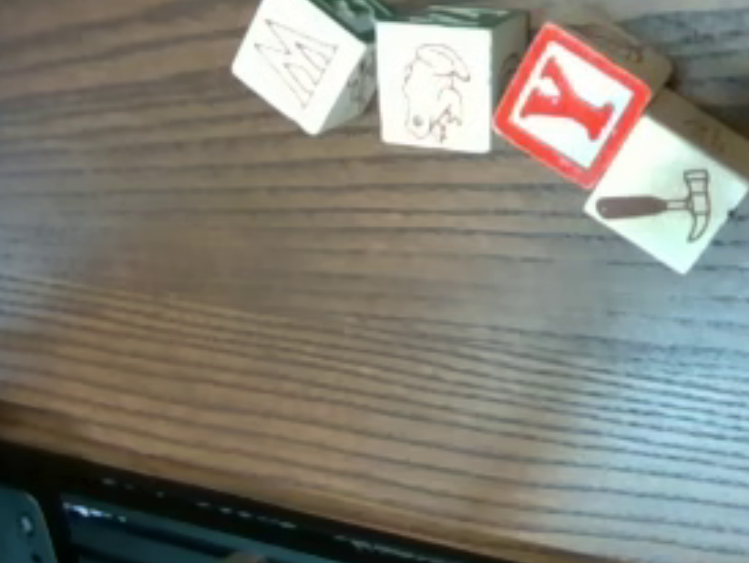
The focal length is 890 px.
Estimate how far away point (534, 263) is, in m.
0.263
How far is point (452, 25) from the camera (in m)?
0.212
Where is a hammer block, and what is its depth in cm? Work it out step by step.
Pixel: (687, 168)
Edge pixels: (635, 245), (715, 122)
Apparent span = sqrt((715 - 635)^2 + (245 - 122)^2) = 147 px
Physical span ≈ 3.6 cm
Distance from the camera = focal length * physical span / apparent span = 890 * 3.6 / 147 = 21.8 cm
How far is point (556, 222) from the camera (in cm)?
25.5
